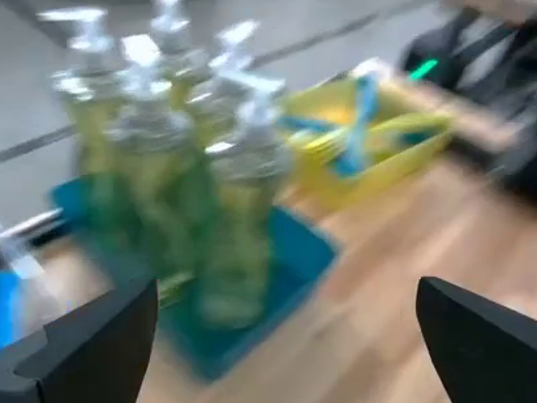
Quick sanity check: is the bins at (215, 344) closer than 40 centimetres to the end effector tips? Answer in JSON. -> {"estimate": true}
